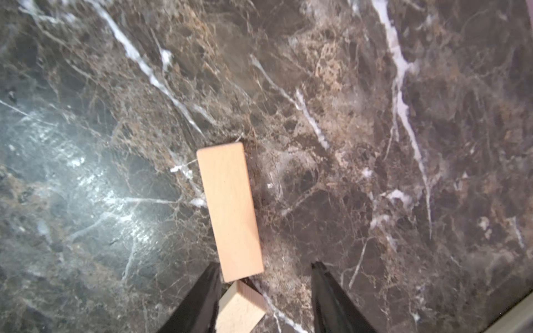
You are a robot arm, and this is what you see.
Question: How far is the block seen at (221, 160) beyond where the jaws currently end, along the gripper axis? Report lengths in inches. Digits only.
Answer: 2

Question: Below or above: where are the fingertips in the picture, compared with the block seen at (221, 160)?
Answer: below

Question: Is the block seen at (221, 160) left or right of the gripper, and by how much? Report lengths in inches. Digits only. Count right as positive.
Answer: -1

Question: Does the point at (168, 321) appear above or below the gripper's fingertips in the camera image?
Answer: below

